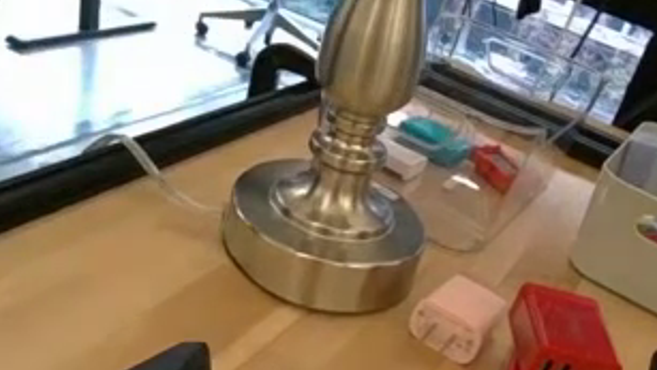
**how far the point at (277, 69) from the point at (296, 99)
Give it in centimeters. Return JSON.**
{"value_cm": 5.4}

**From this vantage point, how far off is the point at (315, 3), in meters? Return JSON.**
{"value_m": 3.541}

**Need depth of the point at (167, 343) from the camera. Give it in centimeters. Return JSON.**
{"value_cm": 35.1}

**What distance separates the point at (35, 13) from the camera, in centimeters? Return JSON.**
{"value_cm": 320.3}

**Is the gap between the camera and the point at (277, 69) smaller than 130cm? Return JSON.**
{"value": true}

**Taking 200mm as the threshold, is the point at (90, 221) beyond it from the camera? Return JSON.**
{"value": true}

